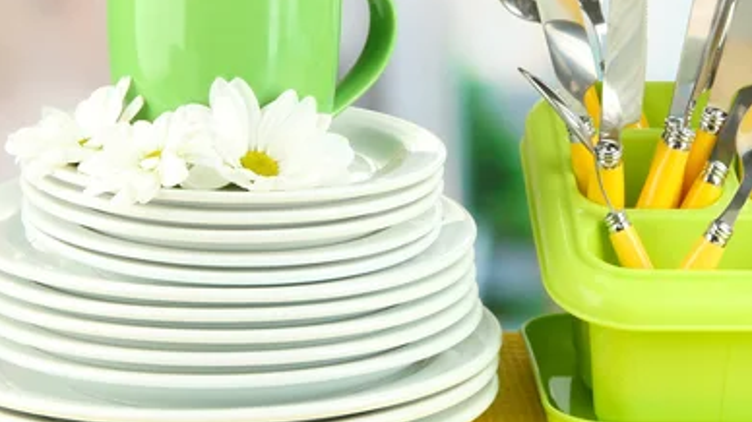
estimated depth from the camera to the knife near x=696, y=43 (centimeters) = 95.4
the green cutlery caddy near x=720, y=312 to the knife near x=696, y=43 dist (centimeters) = 12.0
